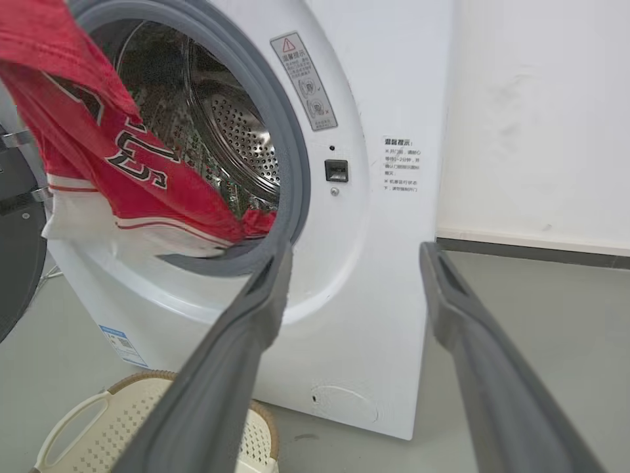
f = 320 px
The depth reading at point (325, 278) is 39.8 cm.
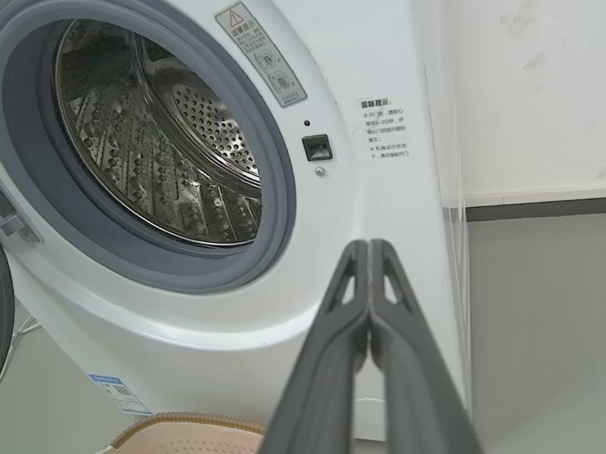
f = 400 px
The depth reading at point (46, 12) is 35.9 cm.
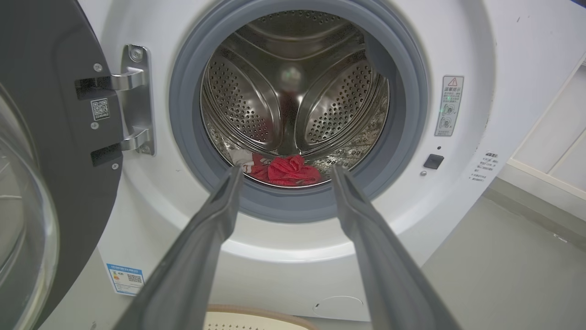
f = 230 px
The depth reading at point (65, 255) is 24.0 cm.
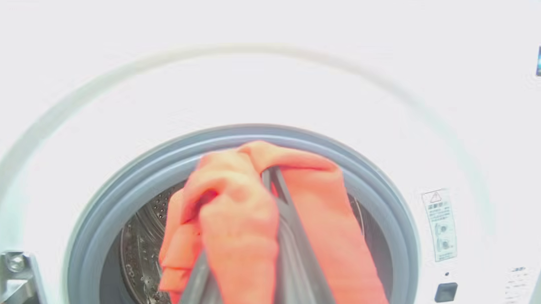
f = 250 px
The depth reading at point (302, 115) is 20.5 cm.
